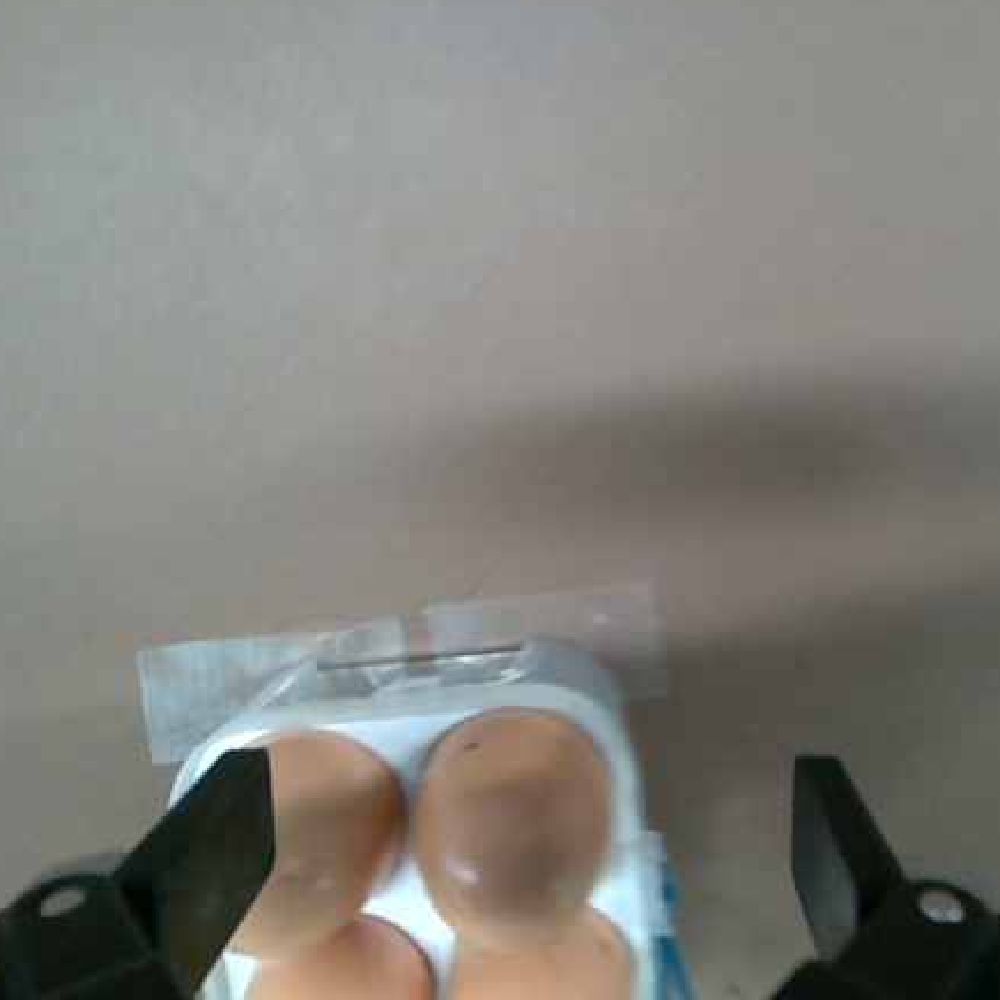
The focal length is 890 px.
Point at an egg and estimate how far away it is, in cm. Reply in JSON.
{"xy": [513, 810], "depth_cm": 17.3}
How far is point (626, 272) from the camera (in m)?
0.21
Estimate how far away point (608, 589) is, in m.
0.22
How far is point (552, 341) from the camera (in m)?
0.21
